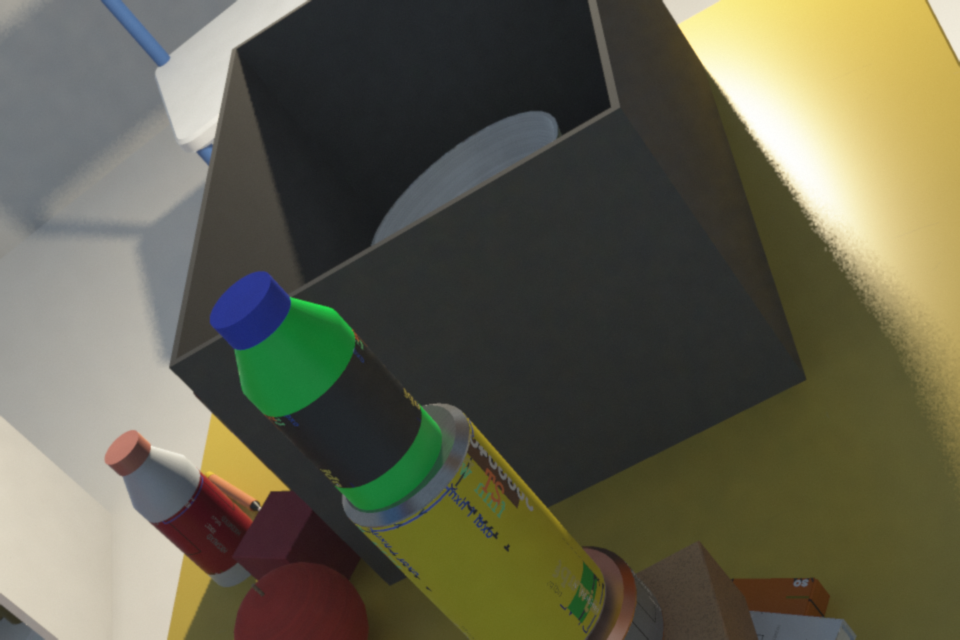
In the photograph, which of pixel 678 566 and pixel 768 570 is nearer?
pixel 678 566

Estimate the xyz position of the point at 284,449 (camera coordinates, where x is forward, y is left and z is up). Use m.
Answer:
(0.929, 0.117, -0.078)

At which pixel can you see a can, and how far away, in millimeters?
(486, 545), 653 millimeters

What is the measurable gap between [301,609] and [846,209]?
0.428 metres

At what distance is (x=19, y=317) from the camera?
362.3 centimetres

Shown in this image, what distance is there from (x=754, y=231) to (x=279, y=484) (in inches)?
15.87

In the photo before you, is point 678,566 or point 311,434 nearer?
point 311,434

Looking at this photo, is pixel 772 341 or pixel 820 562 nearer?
pixel 820 562

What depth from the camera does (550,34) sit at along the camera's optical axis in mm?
1207

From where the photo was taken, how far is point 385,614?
0.985 m

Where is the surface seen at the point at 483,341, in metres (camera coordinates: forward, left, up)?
(0.886, -0.002, -0.012)

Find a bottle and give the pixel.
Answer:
(327,392)

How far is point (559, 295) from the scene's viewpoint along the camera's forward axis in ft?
2.849

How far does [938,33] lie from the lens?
1077 mm

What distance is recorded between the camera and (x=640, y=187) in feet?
2.716

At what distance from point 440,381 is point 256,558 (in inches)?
8.04

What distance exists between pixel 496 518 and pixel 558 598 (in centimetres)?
5.4

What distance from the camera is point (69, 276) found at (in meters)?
3.621

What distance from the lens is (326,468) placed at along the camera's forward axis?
632 millimetres
